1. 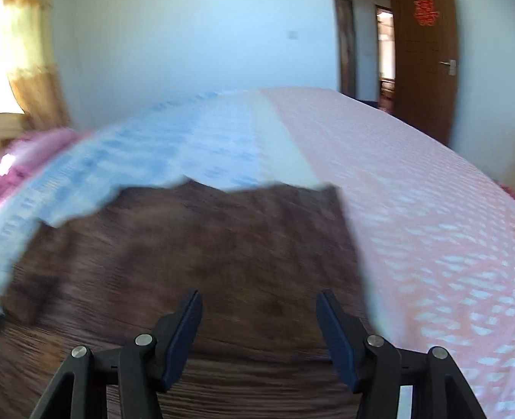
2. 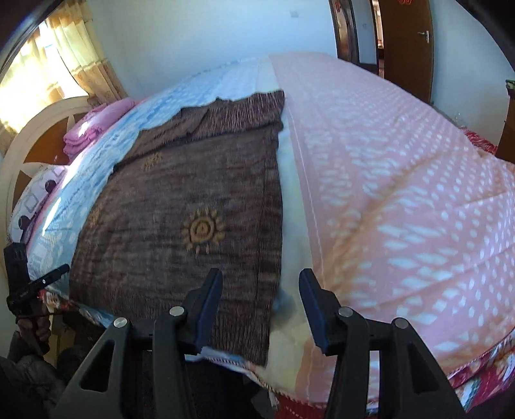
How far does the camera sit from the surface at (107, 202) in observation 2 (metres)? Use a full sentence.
Relative to the camera, the surface at (107, 202) in observation 2 sits at a depth of 0.298 metres.

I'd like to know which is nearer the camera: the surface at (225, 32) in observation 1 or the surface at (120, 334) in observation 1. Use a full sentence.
The nearer to the camera, of the surface at (225, 32) in observation 1 and the surface at (120, 334) in observation 1, is the surface at (120, 334) in observation 1.

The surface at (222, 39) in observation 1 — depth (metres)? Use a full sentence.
Judging by eye, the surface at (222, 39) in observation 1 is 1.655 metres from the camera.

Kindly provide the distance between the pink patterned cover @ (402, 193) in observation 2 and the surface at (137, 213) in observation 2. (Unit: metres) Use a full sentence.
The actual distance between the pink patterned cover @ (402, 193) in observation 2 and the surface at (137, 213) in observation 2 is close to 0.335 metres.

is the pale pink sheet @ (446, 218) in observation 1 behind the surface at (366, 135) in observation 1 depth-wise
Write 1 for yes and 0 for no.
0

